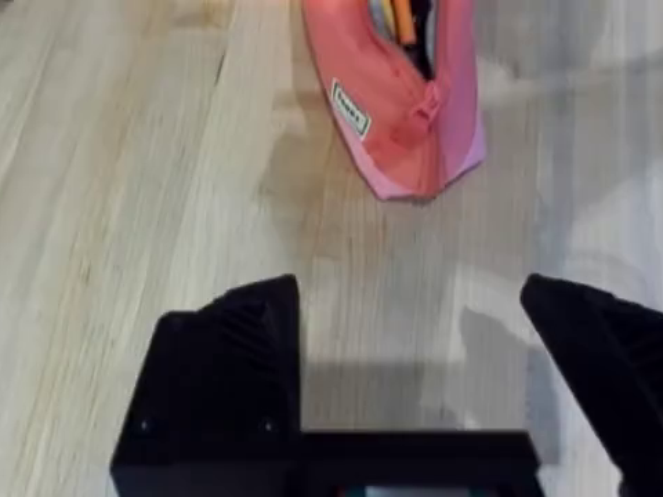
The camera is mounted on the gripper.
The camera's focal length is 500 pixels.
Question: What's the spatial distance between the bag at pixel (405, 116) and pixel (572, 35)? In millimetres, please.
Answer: 182

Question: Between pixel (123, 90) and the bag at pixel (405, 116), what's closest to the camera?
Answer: bag at pixel (405, 116)

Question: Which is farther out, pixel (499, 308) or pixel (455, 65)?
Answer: pixel (499, 308)

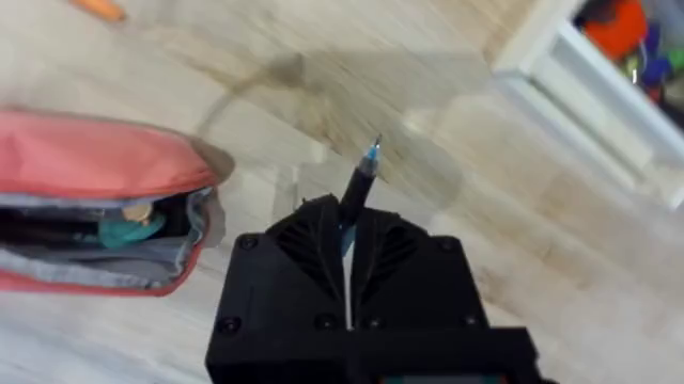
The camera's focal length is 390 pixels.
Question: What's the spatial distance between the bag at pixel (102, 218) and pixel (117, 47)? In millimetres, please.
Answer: 115

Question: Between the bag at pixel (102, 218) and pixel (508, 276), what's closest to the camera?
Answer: bag at pixel (102, 218)

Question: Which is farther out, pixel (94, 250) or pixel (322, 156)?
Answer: pixel (322, 156)

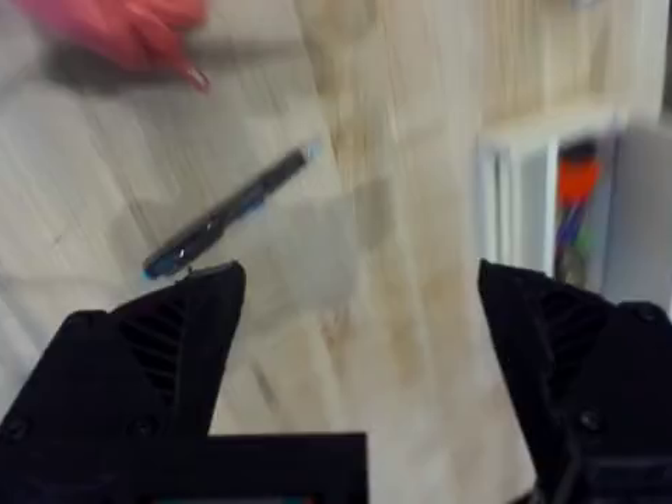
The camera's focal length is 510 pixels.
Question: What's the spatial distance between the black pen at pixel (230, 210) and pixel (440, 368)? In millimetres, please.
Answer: 262

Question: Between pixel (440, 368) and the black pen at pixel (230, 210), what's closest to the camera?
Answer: black pen at pixel (230, 210)

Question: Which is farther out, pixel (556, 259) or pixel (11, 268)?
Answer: pixel (556, 259)

